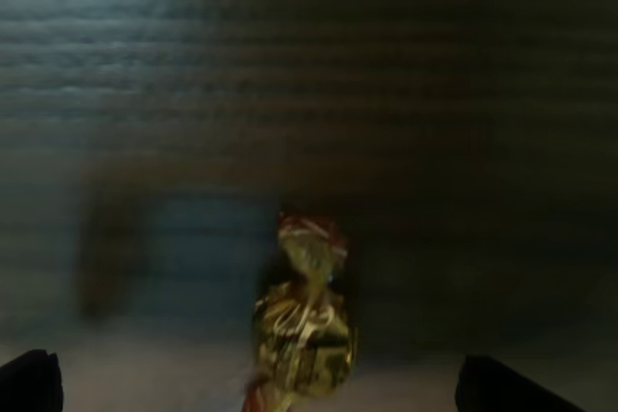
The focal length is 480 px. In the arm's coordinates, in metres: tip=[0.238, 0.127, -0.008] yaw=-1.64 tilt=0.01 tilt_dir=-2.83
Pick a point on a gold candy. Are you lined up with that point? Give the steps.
Gold candy: at (303, 329)
Going straight down, the gripper lands at: (266, 355)
Error right in the picture ≈ 0.006 m
Error up in the picture ≈ 0.010 m
Picture right, in the arm's axes = (cos(yaw), sin(yaw)) = (cos(-1.64), sin(-1.64)) = (-0.069, -0.998)
Picture up, in the arm's axes = (-sin(yaw), cos(yaw)) = (0.998, -0.069)
Move = error right · picture right + error up · picture up = 0.006 · (-0.069, -0.998) + 0.010 · (0.998, -0.069) = (0.010, -0.007) m
New position = tip + move = (0.238, 0.127) + (0.010, -0.007) = (0.248, 0.120) m
Length of the move = √(0.010² + (-0.007)²) = 0.012 m
Lined up (within 0.02 m)? 0.012 < 0.02, so yes
